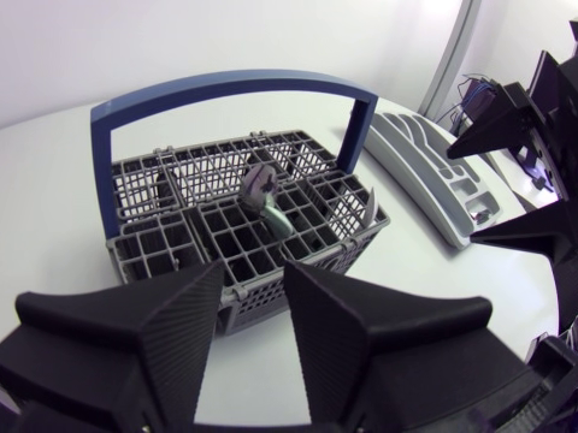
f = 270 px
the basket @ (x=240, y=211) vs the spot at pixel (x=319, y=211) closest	the basket @ (x=240, y=211)
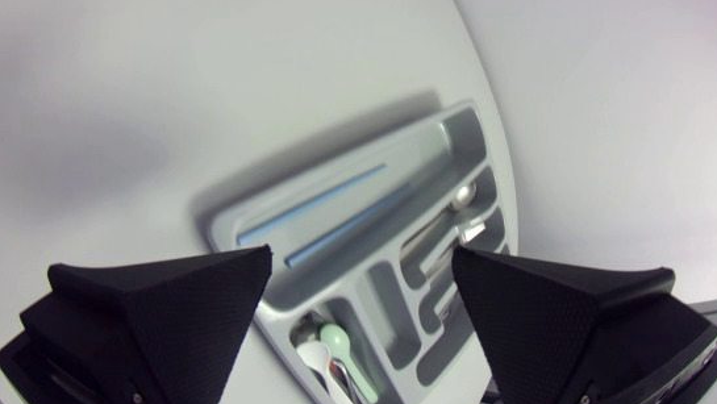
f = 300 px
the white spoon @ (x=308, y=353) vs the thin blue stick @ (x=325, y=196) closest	the white spoon
